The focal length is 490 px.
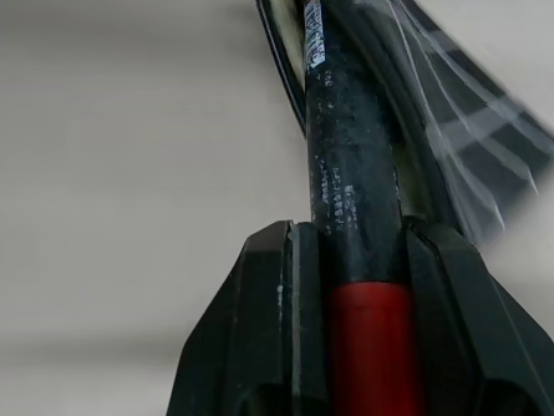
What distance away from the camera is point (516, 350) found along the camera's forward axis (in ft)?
0.196

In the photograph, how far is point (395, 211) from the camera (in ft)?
0.298

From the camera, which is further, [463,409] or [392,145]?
[392,145]

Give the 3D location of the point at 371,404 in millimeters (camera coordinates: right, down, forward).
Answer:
(14, 28, 70)

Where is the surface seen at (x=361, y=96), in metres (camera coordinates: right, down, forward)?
(0.018, -0.024, 0.103)

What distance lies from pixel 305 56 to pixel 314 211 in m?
0.042

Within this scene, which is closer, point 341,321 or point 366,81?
point 341,321

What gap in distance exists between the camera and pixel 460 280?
69 mm

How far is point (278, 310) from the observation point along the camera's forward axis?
0.223ft

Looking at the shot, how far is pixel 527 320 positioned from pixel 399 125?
57mm

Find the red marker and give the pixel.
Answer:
(351, 183)

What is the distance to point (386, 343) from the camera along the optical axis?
73mm

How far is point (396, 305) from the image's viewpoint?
7.7cm

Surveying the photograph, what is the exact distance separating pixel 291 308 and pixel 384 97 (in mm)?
59

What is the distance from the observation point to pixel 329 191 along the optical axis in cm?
9.3

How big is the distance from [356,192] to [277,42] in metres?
0.060

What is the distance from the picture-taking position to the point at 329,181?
0.094 meters
